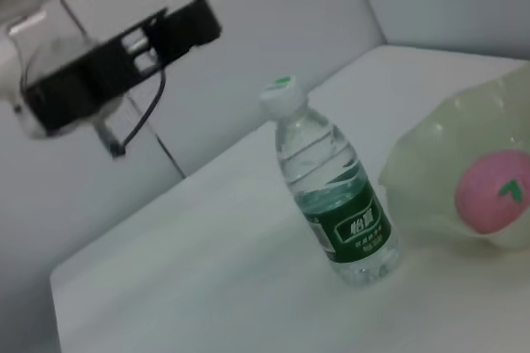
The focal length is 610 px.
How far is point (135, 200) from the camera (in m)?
0.910
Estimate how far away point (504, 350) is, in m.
0.393
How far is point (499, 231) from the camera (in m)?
0.412
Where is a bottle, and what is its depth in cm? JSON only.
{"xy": [327, 179], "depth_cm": 45.8}
